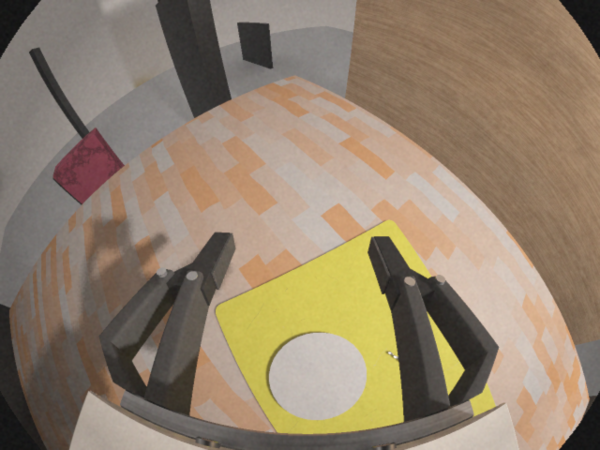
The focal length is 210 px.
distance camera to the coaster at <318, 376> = 166 millimeters
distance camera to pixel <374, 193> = 267 millimeters
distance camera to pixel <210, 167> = 294 millimeters
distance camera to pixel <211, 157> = 305 millimeters
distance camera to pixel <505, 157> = 319 millimeters
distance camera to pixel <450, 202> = 262 millimeters
